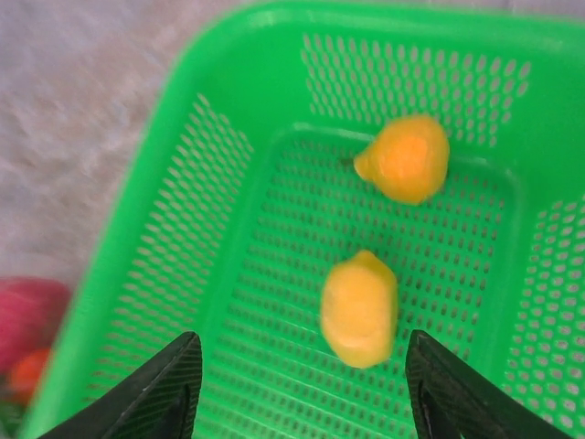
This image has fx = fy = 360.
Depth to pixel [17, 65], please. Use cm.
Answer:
39.3 centimeters.
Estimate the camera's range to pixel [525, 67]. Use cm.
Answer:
18.4 centimeters.
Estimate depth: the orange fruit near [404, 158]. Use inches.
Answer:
8.5 inches.
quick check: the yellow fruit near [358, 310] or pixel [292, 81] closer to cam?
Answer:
The yellow fruit near [358, 310].
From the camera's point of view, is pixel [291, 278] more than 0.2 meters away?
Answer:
Yes.
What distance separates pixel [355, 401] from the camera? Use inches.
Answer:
9.3 inches.
